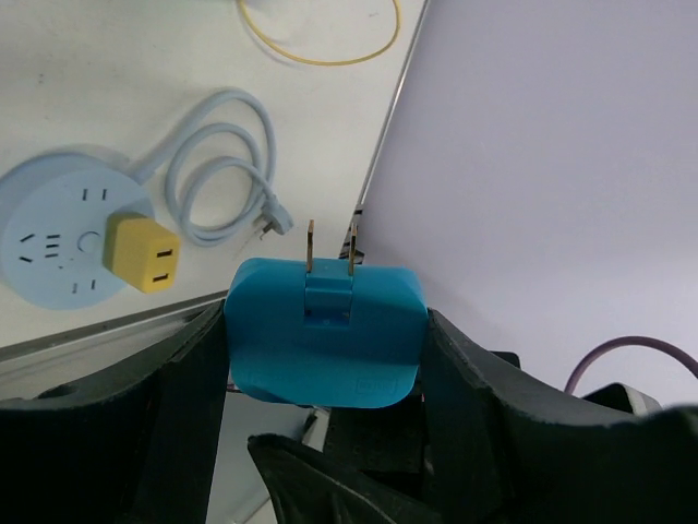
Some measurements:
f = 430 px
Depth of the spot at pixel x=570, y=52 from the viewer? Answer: About 0.574m from the camera.
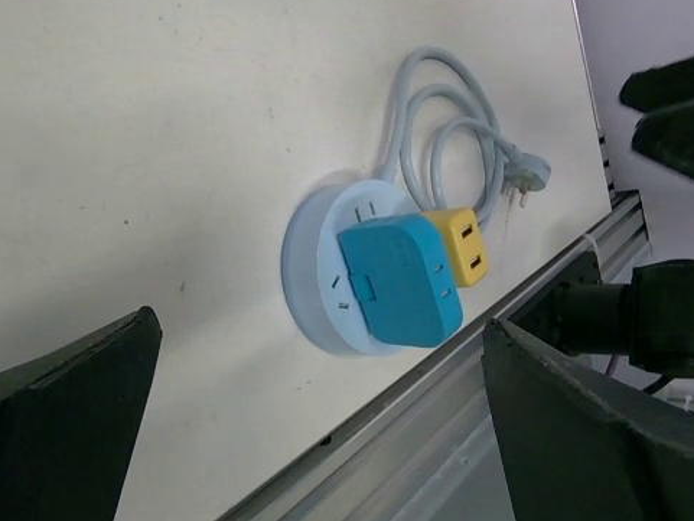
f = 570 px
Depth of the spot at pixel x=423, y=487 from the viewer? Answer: About 0.376m from the camera.
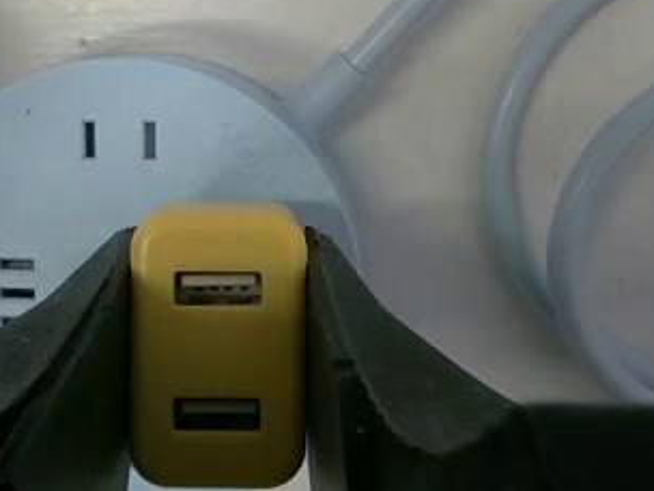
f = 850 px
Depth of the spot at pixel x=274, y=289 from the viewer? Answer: About 0.121m from the camera.
